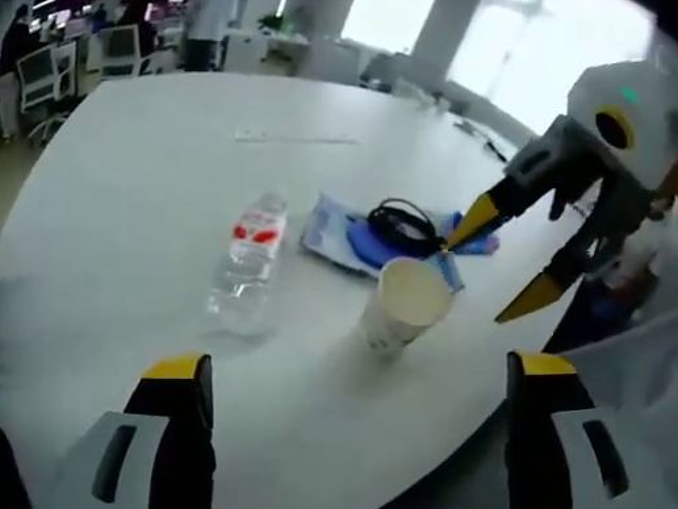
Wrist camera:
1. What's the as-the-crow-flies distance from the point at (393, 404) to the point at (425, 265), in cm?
13.6cm
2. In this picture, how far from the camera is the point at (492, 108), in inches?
82.8in
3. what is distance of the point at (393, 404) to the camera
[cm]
23.1cm
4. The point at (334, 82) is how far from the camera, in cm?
199.0cm
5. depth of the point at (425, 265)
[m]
0.252m
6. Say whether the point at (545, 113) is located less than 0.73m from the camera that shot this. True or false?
false
